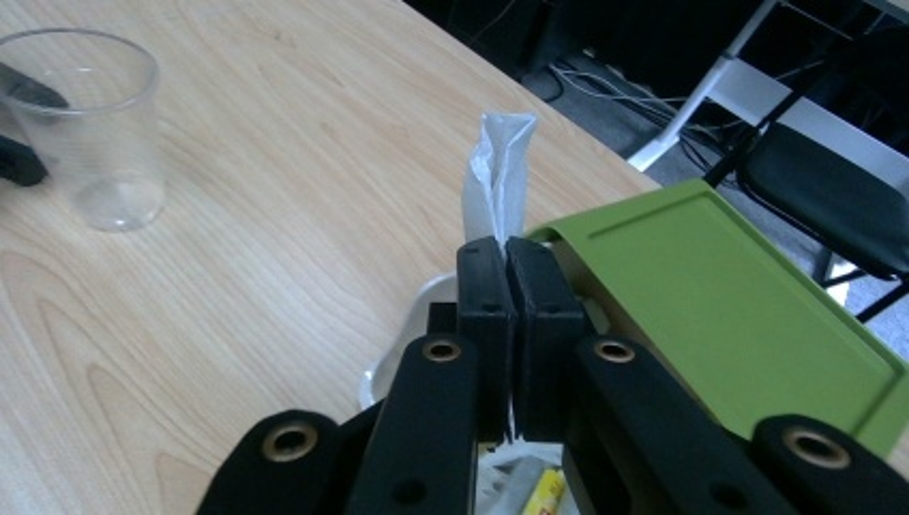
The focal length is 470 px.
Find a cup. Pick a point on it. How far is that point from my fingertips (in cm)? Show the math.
Where the fingertips would meet: at (490, 284), depth ≈ 11.2 cm
Cup: at (78, 74), depth ≈ 25.0 cm
Forward = object depth − fingertip depth = 25.0 − 11.2 = 13.8 cm
Right of the fingertips ≈ -21.2 cm
Down from the fingertips ≈ -10.5 cm
Distance = √(forward² + right² + down²) = √(13.8² + (-21.2)² + (-10.5)²) = 27.4 cm
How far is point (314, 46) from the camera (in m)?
0.464
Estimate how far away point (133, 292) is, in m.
0.257
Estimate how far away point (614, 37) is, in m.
1.914
